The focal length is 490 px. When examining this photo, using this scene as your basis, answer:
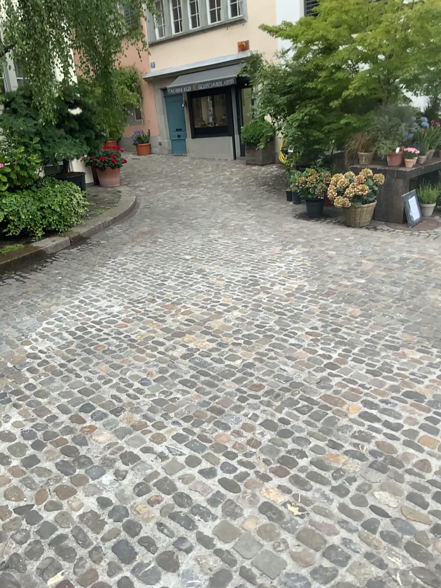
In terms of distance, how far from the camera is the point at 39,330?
13.2ft

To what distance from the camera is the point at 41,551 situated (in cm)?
190

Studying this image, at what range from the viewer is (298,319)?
398 cm

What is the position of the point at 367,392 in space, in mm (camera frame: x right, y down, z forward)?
(874, 622, 2883)

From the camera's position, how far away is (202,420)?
2.70 meters

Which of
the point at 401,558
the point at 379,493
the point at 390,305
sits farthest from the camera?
the point at 390,305

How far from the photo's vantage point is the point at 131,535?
77.3 inches

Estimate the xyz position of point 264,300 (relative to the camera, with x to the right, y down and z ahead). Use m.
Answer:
(0.40, 0.12, 4.41)

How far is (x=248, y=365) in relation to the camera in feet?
10.8

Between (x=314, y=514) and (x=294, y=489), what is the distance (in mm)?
160

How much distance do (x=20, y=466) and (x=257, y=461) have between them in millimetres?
1157

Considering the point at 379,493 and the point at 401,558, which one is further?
the point at 379,493

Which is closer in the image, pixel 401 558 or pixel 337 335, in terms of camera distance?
pixel 401 558

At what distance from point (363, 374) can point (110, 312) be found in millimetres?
2281

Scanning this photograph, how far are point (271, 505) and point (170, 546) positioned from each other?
0.46 metres

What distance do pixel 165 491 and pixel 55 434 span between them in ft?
2.59

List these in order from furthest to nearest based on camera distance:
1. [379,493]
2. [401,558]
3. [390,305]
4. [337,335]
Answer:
[390,305]
[337,335]
[379,493]
[401,558]

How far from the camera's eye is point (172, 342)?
3691 mm

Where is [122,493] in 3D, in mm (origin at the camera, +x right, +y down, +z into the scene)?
(-437, 922, 2182)

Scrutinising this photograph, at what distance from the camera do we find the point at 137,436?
8.48 feet

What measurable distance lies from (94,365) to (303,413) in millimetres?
1499

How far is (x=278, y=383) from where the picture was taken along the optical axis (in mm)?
3047
